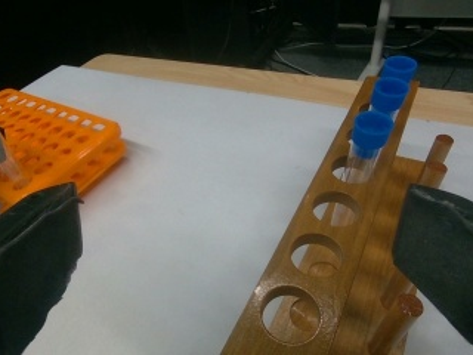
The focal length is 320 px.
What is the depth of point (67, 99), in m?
0.497
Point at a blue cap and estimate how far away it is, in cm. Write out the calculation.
Pixel: (389, 92)
Edges: (374, 89), (403, 100)
Size in pixels = √((403 - 374)² + (100 - 89)²) = 31 px
Actual size ≈ 1.5 cm
Depth = focal length × actual size / size in pixels = 320 × 1.5 / 31 = 15.5 cm
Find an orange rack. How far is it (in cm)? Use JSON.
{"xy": [65, 144], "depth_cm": 31.7}
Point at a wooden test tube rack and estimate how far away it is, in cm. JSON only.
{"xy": [324, 290], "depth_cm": 13.0}
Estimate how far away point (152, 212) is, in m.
0.296
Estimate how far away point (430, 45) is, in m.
1.632
